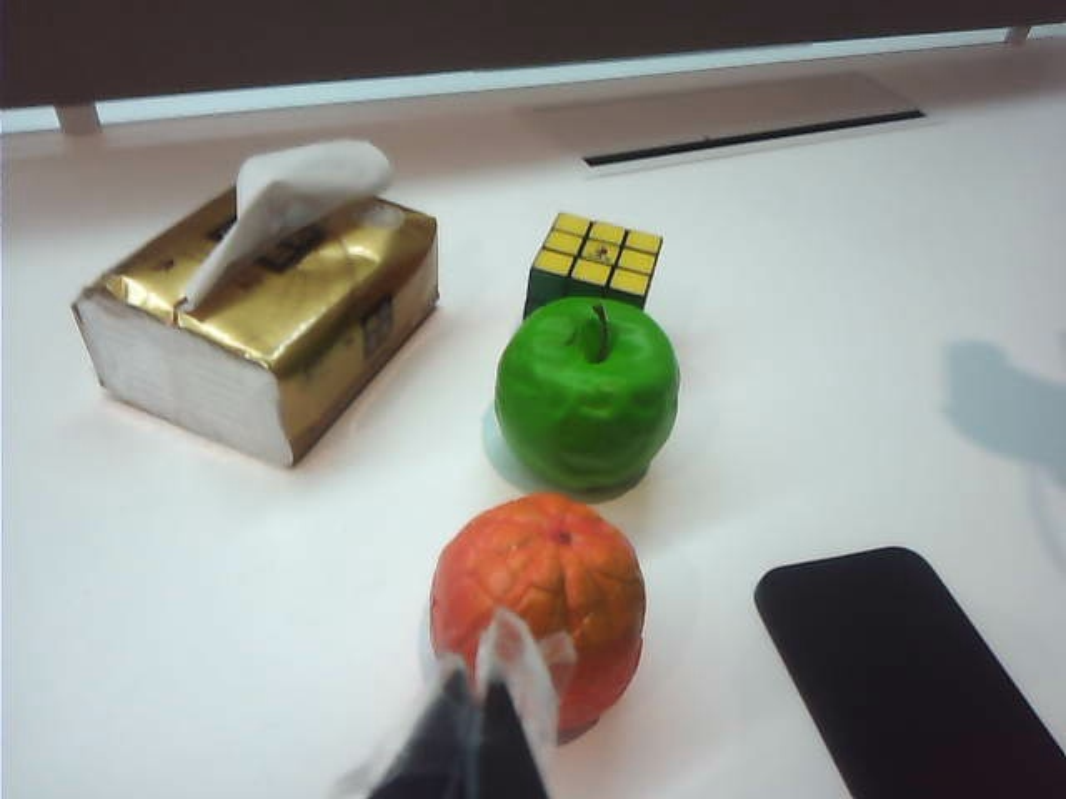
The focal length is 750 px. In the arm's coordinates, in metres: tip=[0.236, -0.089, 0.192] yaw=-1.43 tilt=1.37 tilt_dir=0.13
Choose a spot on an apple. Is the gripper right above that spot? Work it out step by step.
Apple: at (587, 392)
Spot straight below the gripper: below the picture
Error right in the picture ≈ 0.029 m
Error up in the picture ≈ 0.175 m
Picture right, in the arm's axes = (cos(yaw), sin(yaw)) = (cos(-1.43), sin(-1.43)) = (0.140, -0.990)
Picture up, in the arm's axes = (-sin(yaw), cos(yaw)) = (0.990, 0.140)
Move = error right · picture right + error up · picture up = 0.029 · (0.140, -0.990) + 0.175 · (0.990, 0.140) = (0.177, -0.004) m
Target = tip + move = (0.236, -0.089) + (0.177, -0.004) = (0.413, -0.093) m
Distance to move = √(0.177² + (-0.004)²) = 0.177 m
Lined up (within 0.02 m)? 0.177 ≥ 0.02, so no
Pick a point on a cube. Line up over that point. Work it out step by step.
Cube: at (595, 257)
Spot straight below the gripper: below the picture
Error right in the picture ≈ 0.037 m
Error up in the picture ≈ 0.281 m
Picture right, in the arm's axes = (cos(yaw), sin(yaw)) = (cos(-1.43), sin(-1.43)) = (0.140, -0.990)
Picture up, in the arm's axes = (-sin(yaw), cos(yaw)) = (0.990, 0.140)
Move = error right · picture right + error up · picture up = 0.037 · (0.140, -0.990) + 0.281 · (0.990, 0.140) = (0.283, 0.003) m
Target = tip + move = (0.236, -0.089) + (0.283, 0.003) = (0.519, -0.086) m
Distance to move = √(0.283² + 0.003²) = 0.283 m
Lined up to begin with (within 0.02 m)? 0.283 ≥ 0.02, so no
